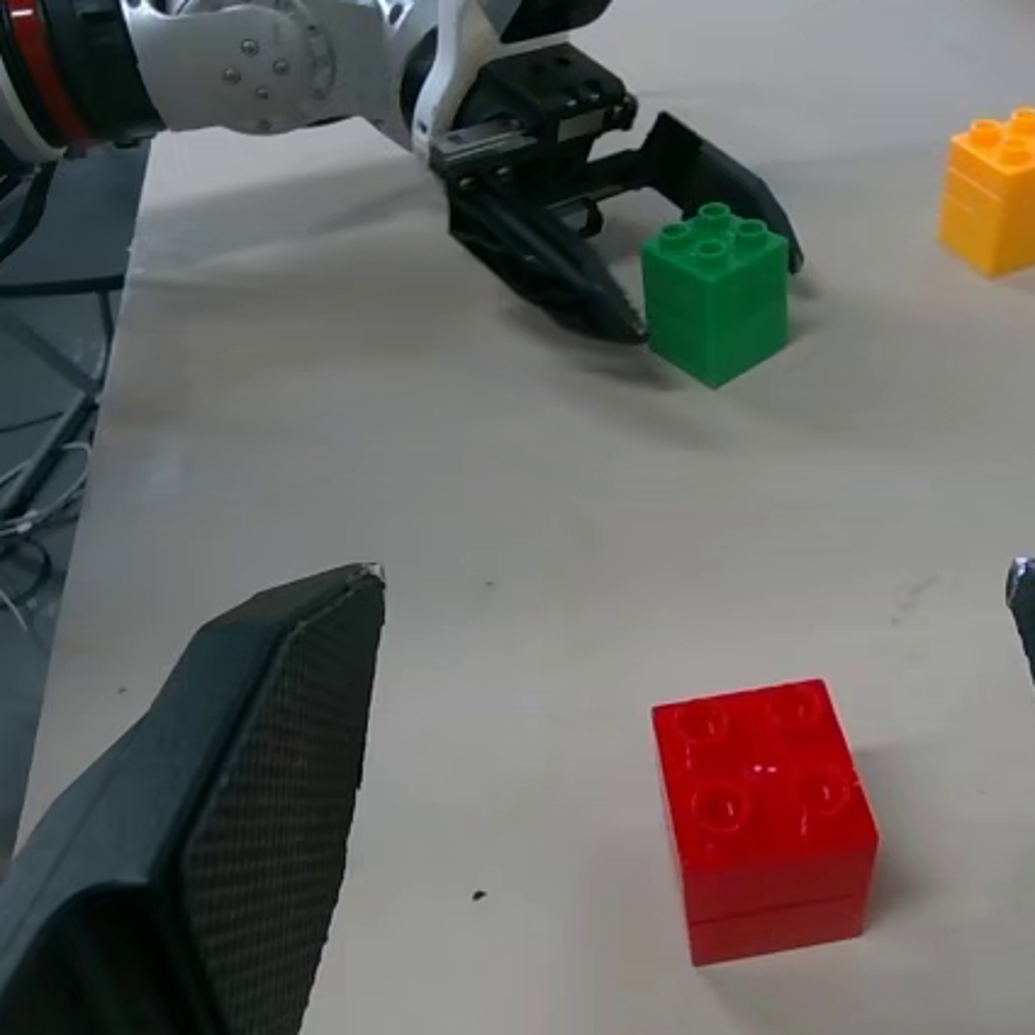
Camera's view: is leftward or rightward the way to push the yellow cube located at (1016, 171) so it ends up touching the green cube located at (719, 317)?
leftward
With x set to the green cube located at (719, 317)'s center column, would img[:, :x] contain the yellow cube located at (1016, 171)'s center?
no
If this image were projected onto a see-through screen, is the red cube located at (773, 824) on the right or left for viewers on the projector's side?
right
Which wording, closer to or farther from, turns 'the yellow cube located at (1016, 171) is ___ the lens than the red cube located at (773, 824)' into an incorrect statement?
closer to
